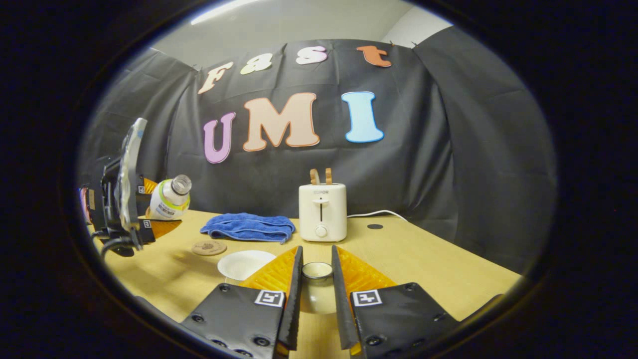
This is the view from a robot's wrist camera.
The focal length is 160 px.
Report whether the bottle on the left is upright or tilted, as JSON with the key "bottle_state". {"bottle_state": "tilted"}
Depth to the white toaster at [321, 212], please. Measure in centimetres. 43.4 cm
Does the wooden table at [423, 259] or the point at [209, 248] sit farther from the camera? The point at [209, 248]
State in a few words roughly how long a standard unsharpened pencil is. About 19 centimetres
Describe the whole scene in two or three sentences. A fisheye view shows a pale table with a white toaster, a crumpled or folded blue cloth, a white bowl and a small cup-like container between the gripper's fingers. On the left, another gripper-like device is next to a bottle. Dark fabric hangs behind the table, with colourful letters reading "Fast UMI".
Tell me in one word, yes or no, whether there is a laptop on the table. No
